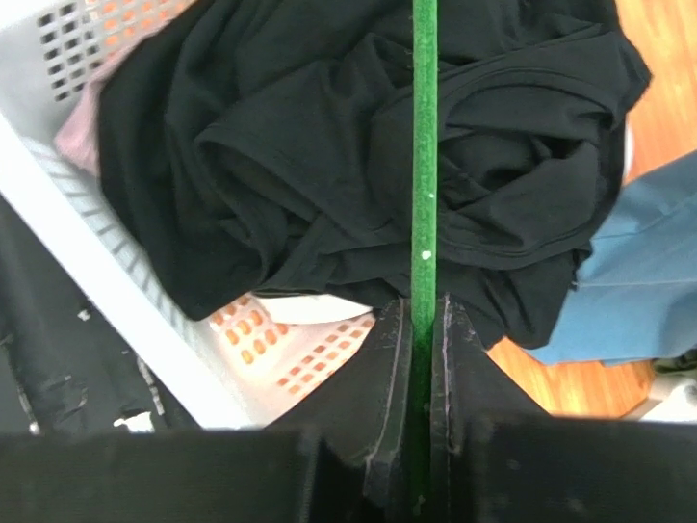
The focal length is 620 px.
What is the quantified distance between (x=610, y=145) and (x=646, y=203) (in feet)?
0.198

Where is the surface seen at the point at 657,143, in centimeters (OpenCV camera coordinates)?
(32.2, -12.2, 61.1)

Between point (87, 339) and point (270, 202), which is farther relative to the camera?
point (87, 339)

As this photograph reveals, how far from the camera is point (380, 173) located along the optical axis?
304 mm

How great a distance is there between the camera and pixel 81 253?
0.269 meters

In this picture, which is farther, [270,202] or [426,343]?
[270,202]

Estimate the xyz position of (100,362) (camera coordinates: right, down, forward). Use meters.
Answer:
(-0.137, 0.056, 0.365)

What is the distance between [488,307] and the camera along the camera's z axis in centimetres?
34.8

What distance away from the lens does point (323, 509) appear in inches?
1.71

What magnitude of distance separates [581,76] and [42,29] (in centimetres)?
27.2

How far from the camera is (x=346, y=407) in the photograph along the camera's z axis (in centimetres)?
8.4

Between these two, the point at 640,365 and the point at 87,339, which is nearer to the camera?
the point at 87,339

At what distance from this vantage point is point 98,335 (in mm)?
365

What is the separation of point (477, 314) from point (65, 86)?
0.251m

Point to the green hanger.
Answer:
(425, 87)

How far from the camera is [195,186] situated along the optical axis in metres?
0.334

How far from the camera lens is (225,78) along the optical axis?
0.323 meters

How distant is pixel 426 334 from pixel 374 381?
2.5cm
